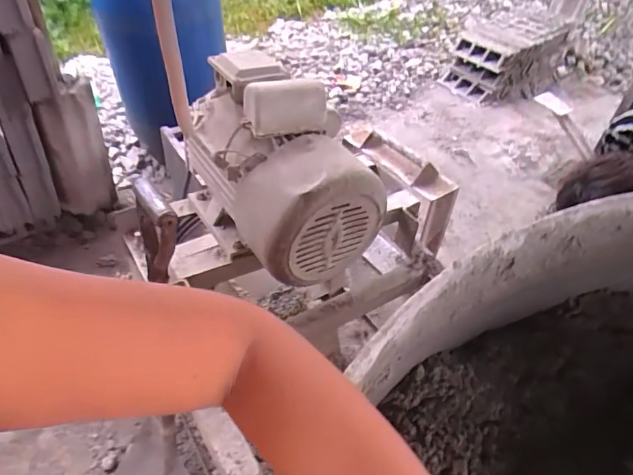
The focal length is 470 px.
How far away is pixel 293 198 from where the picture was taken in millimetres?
745

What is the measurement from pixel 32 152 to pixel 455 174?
187.4 centimetres

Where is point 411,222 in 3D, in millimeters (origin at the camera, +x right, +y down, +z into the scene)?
(229, -38, 1143)

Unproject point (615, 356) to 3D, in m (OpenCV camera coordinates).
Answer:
(0.429, 0.171, 0.689)

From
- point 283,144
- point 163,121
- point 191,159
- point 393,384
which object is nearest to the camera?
point 393,384

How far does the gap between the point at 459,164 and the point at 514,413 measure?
1.964 meters

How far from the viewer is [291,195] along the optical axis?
750 mm

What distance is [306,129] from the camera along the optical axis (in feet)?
2.805

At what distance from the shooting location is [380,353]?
42.8 centimetres

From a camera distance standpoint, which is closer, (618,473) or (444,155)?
(618,473)

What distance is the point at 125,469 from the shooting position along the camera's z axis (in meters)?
1.267

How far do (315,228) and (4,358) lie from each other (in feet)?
1.902

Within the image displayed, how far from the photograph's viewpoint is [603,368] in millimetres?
678

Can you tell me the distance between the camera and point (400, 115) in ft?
8.942

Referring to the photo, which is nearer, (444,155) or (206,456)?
(206,456)

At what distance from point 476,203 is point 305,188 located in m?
1.713

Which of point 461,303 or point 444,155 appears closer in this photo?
point 461,303

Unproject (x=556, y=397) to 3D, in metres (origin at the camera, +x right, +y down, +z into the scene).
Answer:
(0.332, 0.221, 0.660)

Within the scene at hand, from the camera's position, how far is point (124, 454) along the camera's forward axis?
1.290 meters

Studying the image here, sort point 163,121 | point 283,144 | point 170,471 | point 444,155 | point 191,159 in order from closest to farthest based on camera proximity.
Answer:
1. point 283,144
2. point 191,159
3. point 170,471
4. point 163,121
5. point 444,155

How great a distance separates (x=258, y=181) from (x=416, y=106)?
2.233m

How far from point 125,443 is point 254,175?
97.7cm

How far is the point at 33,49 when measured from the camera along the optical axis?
1.430 metres
